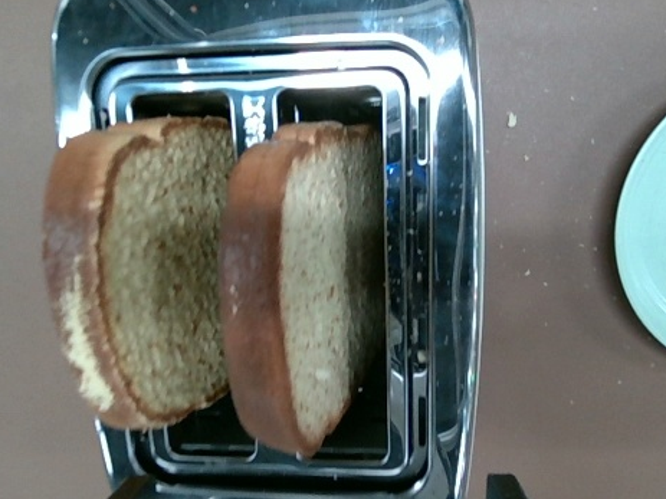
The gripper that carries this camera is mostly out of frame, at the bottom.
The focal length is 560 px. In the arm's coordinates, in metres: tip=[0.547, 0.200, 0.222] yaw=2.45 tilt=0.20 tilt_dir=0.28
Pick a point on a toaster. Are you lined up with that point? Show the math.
Toaster: at (446, 140)
Where the gripper would land: (343, 417)
Gap right in the picture ≈ 0.035 m
Gap up in the picture ≈ 0.098 m
Picture right, in the arm's axes = (cos(yaw), sin(yaw)) = (cos(2.45), sin(2.45)) = (-0.770, 0.638)
Picture up, in the arm's axes = (-sin(yaw), cos(yaw)) = (-0.638, -0.770)
Move = gap right * picture right + gap up * picture up = 0.035 * (-0.770, 0.638) + 0.098 * (-0.638, -0.770) = (-0.089, -0.053) m
Goal = tip + move = (0.547, 0.200) + (-0.089, -0.053) = (0.458, 0.147) m
Length of the move = sqrt((-0.089)^2 + (-0.053)^2) = 0.104 m
Lined up (within 0.02 m)? 0.104 >= 0.02, so no
